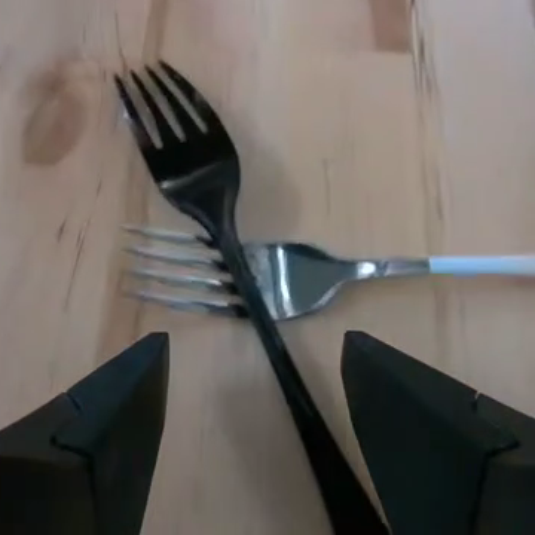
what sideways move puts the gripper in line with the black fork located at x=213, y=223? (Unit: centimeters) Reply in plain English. Roughly 1.2 cm left for the black fork located at x=213, y=223.
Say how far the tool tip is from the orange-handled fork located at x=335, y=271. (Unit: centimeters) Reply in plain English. Around 3.4 cm, I'd say.
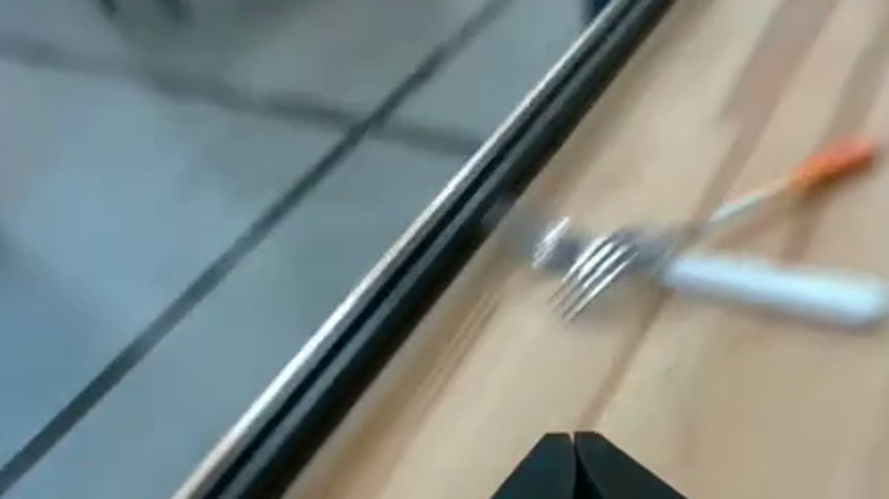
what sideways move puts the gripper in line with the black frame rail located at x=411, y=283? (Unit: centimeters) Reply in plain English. Roughly 5.7 cm left for the black frame rail located at x=411, y=283.
